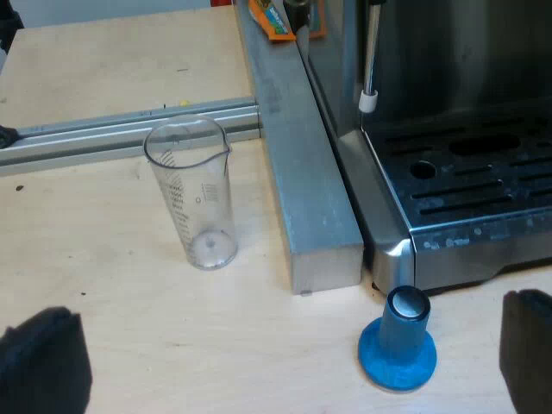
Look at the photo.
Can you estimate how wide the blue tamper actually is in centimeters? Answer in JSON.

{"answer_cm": 4.5}

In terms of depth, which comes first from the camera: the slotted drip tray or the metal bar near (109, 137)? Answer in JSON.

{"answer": "slotted drip tray"}

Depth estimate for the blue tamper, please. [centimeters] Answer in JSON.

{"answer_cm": 32.0}

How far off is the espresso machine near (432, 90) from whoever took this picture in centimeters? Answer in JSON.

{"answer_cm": 41.1}

